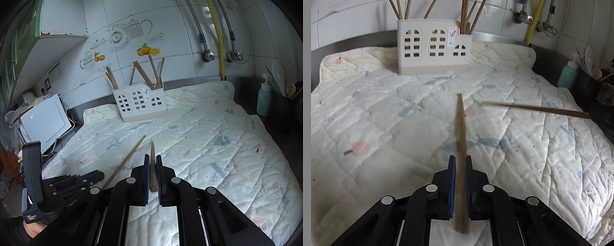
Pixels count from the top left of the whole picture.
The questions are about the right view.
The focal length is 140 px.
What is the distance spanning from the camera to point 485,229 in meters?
0.106

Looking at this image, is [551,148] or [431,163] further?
[551,148]

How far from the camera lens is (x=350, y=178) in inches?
4.65

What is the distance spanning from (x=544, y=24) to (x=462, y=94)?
481 mm

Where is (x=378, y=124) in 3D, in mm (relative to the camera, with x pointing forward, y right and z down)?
(189, -125, 2)

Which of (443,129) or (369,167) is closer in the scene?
(369,167)

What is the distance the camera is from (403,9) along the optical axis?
0.304m

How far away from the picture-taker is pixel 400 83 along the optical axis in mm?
297

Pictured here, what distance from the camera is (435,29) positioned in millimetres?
281

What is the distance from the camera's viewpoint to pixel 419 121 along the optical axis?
206 mm

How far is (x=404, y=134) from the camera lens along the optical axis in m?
0.183

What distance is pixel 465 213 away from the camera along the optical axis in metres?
0.117

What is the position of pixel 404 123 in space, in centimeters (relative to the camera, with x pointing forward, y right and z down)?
(19.9, -8.5, 0.0)

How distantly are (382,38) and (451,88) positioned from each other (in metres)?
0.279

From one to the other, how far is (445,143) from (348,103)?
0.701 feet

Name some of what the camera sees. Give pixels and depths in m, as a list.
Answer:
- quilted mat [365, 116]: 0.195 m
- white utensil holder [433, 46]: 0.309 m

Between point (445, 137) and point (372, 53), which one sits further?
point (372, 53)

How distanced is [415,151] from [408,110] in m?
0.087
